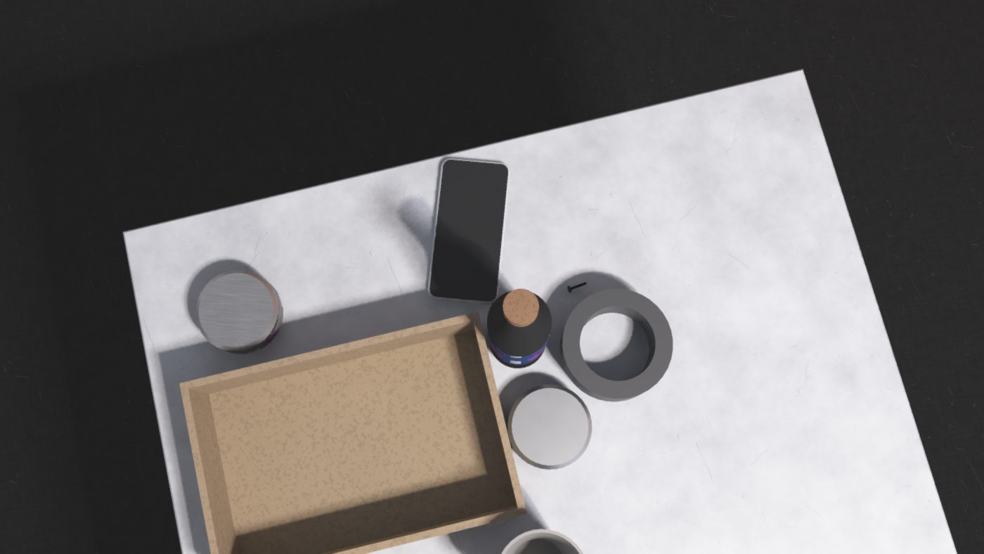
Operator: What distance separates the phone seen at column 469, row 231 from the can seen at column 549, row 427? Use m. Tell me briefly.
Robot: Straight line: 0.225m.
Operator: I want the one farther from the camera, the can seen at column 549, row 427 or the bottle seen at column 519, row 327. Tell me briefly.
Robot: It would be the can.
Operator: Give me the range from the camera to point column 586, row 301. Use m. Tell me briefly.
Robot: Close to 1.043m.
Operator: Not the pixel distance, the real one: how far is the bottle seen at column 519, row 327 from point column 121, row 60? Use m. Tell me briefly.
Robot: My estimate is 1.405m.
Operator: Point column 586, row 301 and point column 657, row 357: distance? Use m. Tell me briefly.
Robot: I get 0.090m.
Operator: In this picture, how far from the camera is the phone seen at column 469, row 231? Use m. Tell me briefly.
Robot: 1.098m or so.
Operator: Need to know the nearer one: point column 354, row 471 or point column 386, row 136. Tell me briefly.
Robot: Point column 354, row 471 is the nearer one.
